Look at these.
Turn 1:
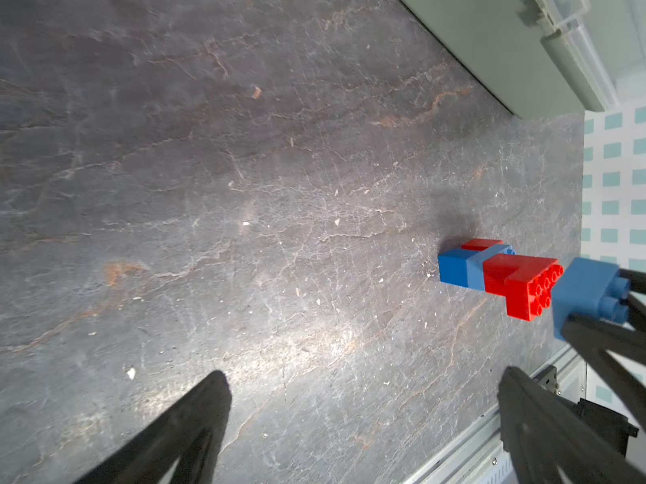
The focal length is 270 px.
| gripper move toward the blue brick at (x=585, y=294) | Right 112 millimetres, up 3 millimetres and forward 46 millimetres |
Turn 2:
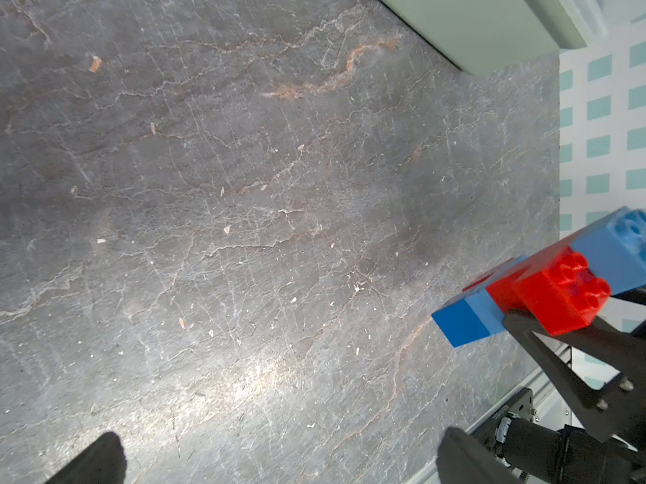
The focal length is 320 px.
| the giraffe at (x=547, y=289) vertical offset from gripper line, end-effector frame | Up 3 millimetres |
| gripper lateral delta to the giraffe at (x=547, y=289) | Right 148 millimetres |
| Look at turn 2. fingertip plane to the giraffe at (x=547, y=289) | 88 millimetres |
